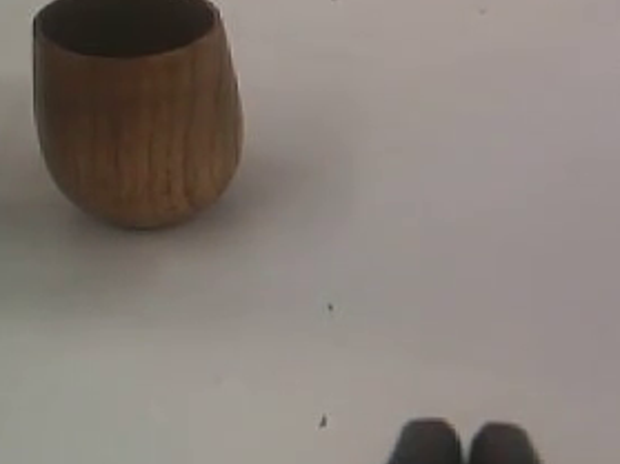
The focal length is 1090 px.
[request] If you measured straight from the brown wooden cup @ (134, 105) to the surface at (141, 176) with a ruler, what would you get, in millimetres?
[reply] 30 millimetres
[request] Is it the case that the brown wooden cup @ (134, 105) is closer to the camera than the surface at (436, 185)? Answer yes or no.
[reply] yes
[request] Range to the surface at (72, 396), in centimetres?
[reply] 38.6 centimetres
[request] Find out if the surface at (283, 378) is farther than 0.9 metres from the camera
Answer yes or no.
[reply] no
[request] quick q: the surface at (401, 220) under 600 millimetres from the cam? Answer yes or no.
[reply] yes
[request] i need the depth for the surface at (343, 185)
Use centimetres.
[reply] 49.5 centimetres
